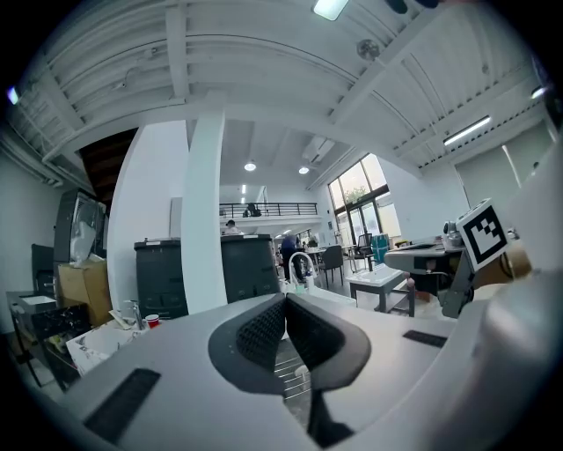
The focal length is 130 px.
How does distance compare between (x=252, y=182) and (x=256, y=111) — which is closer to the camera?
(x=256, y=111)

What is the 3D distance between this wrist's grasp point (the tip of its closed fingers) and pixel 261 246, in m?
1.129

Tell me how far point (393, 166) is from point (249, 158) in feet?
21.118

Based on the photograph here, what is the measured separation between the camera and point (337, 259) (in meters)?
2.352

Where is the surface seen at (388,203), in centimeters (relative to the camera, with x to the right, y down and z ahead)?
(428.6, -98.3, 455.9)

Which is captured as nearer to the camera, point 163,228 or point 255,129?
point 163,228

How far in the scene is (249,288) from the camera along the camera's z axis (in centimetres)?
104.4

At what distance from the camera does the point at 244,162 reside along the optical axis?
6.618m

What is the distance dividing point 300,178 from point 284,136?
3.134 meters

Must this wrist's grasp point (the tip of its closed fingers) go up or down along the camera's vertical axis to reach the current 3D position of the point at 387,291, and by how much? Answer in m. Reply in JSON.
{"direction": "down", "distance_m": 0.489}

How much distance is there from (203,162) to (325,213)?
713.6cm

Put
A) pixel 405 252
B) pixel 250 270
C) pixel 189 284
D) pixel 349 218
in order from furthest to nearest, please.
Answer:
pixel 349 218
pixel 250 270
pixel 189 284
pixel 405 252

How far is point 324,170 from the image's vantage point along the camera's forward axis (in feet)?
21.628

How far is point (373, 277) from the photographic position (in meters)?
1.150

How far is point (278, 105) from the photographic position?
1.288m

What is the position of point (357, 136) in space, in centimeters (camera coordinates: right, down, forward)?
(124.5, -151.4, 180.8)

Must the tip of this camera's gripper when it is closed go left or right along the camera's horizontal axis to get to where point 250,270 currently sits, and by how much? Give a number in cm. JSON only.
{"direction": "left", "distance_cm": 29.0}

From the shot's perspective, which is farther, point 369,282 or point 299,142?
point 299,142

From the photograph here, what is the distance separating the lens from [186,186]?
74.4 centimetres

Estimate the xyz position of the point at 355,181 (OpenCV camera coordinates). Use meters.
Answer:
(3.545, -2.213, 5.851)

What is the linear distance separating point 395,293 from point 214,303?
7.074 feet

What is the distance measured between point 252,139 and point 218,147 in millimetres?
5330

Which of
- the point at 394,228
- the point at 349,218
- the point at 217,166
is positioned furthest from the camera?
the point at 349,218

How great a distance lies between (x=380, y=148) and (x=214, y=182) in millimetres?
3032

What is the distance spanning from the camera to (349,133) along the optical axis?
1.732 meters

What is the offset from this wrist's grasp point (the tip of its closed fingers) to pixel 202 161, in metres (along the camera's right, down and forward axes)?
(-0.588, -0.525, 0.706)

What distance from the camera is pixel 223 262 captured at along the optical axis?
1.002 meters
